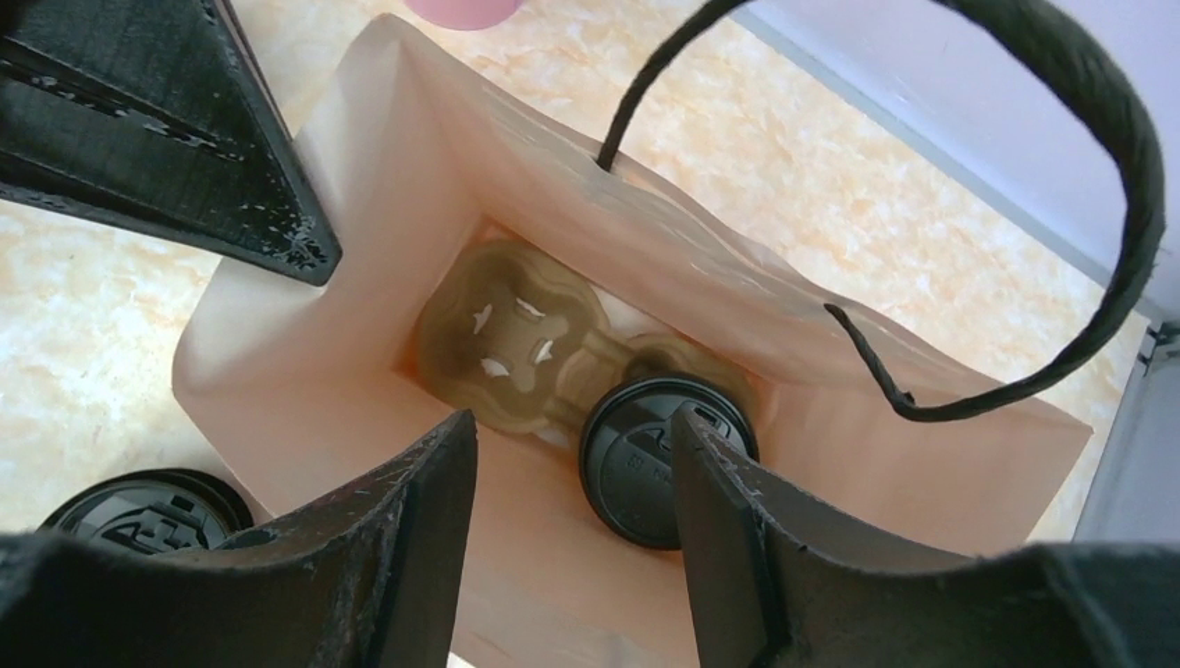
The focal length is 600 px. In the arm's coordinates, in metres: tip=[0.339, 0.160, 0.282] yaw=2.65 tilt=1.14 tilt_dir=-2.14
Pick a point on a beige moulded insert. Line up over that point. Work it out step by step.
Beige moulded insert: at (522, 351)
Where the gripper would land: (505, 471)
Gap right in the image ≈ 0.005 m
Gap up in the image ≈ 0.074 m
Image right, in the arm's axes = (cos(yaw), sin(yaw)) = (cos(2.65), sin(2.65)) = (-0.882, 0.472)
Image up, in the arm's axes = (-sin(yaw), cos(yaw)) = (-0.472, -0.882)
Move = gap right × image right + gap up × image up = 0.005 × (-0.882, 0.472) + 0.074 × (-0.472, -0.882) = (-0.039, -0.063) m
Target = tip + move = (0.339, 0.160) + (-0.039, -0.063) = (0.300, 0.097) m
Length of the move = √((-0.039)² + (-0.063)²) = 0.074 m
Already lined up (within 0.02 m)? 0.074 ≥ 0.02, so no
